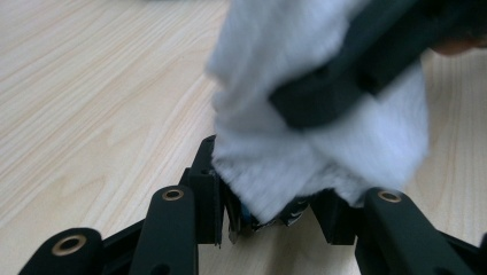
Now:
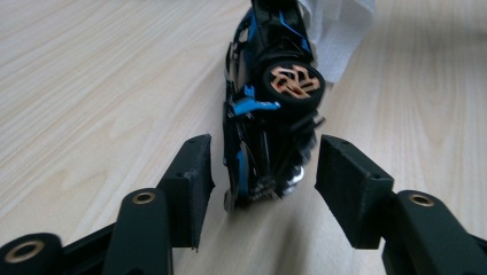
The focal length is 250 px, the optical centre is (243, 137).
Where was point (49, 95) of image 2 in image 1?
[51, 104]
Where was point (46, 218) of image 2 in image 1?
[48, 223]
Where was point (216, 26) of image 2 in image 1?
[212, 31]
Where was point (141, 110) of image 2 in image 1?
[138, 116]
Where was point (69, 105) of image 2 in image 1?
[70, 114]
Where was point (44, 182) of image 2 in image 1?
[46, 189]
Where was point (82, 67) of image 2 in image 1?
[82, 75]
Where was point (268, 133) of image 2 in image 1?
moved
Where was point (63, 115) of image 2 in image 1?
[64, 123]
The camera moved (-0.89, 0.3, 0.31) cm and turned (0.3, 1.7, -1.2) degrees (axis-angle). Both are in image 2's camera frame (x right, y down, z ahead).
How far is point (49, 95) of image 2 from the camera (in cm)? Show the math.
Match in image 1: (51, 104)
Lens distortion: small
With the camera's turn undone = (51, 104) rotated by (-0.3, -1.7, 1.2) degrees = (40, 100)
Shift in x = 40 − 49 = -9 px, too small to triangulate
Estimated depth ≈ 16.9 cm
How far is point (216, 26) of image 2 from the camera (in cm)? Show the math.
Match in image 1: (212, 31)
Lens distortion: small
With the camera's turn undone = (212, 31) rotated by (-0.3, -1.7, 1.2) degrees = (207, 31)
Shift in x = 207 − 216 = -9 px, too small to triangulate
Estimated depth ≈ 22.5 cm
